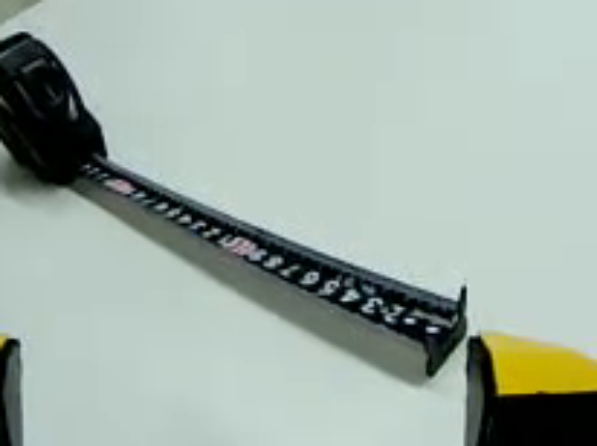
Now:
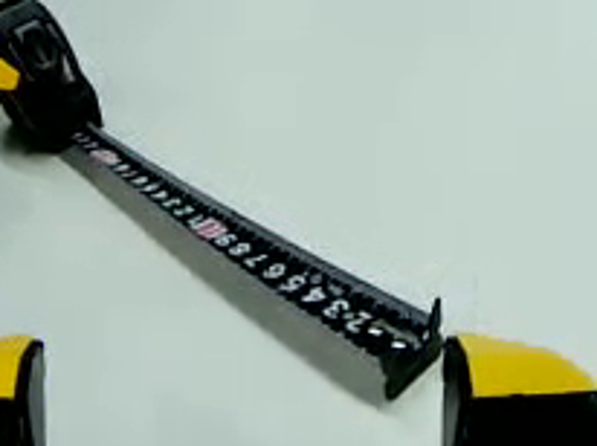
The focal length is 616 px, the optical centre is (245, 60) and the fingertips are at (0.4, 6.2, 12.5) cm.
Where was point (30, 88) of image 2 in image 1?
[38, 124]
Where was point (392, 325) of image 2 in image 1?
[425, 313]
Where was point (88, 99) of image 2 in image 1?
[94, 132]
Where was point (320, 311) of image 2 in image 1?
[358, 308]
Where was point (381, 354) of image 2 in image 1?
[420, 338]
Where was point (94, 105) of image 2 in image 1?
[98, 137]
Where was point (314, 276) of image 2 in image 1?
[347, 280]
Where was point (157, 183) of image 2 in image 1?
[179, 208]
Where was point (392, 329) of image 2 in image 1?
[425, 316]
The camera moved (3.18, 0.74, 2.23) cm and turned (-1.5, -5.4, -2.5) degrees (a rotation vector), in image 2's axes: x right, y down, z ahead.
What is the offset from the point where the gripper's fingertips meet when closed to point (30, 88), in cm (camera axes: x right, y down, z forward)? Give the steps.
In image 1: (38, 124)
Lens distortion: small
Corrected for the turn = (38, 124) rotated by (1.5, 5.4, 2.5) degrees = (99, 99)
Parallax in x = 99 - 30 = 69 px
Pixels from centre = 99 - 245 = -146 px
Depth = (focal length * move right - pixels from centre * move ahead) / parallax = (616 * 3.18 - (-146) * 2.23) / 69 = (1958.88 - (-325.58)) / 69 = 2284.46 / 69 = 33.1 cm
Right of the camera ≈ -12.1 cm
Down from the camera ≈ 1.6 cm
Offset = (right, down, depth) - fingertips = (-12.1, 1.6, 33.1) - (0.4, 6.2, 12.5) = (-12.5, -4.6, 20.6) cm
Between the fingers? no
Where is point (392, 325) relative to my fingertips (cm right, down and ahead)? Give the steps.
In image 1: (425, 313)
Lens distortion: noticeable, but triangulation still works here
Corrected for the turn = (425, 313) rotated by (1.5, 5.4, 2.5) degrees = (476, 311)
Parallax in x = 476 - 392 = 84 px
Pixels from centre = 476 - 245 = 231 px
Depth = (focal length * move right - pixels from centre * move ahead) / parallax = (616 * 3.18 - 231 * 2.23) / 84 = (1958.88 - 515.13) / 84 = 1443.75 / 84 = 17.2 cm
Right of the camera ≈ 4.5 cm
Down from the camera ≈ 8.1 cm
Offset = (right, down, depth) - fingertips = (4.5, 8.1, 17.2) - (0.4, 6.2, 12.5) = (4.1, 1.9, 4.7) cm
Between the fingers? no
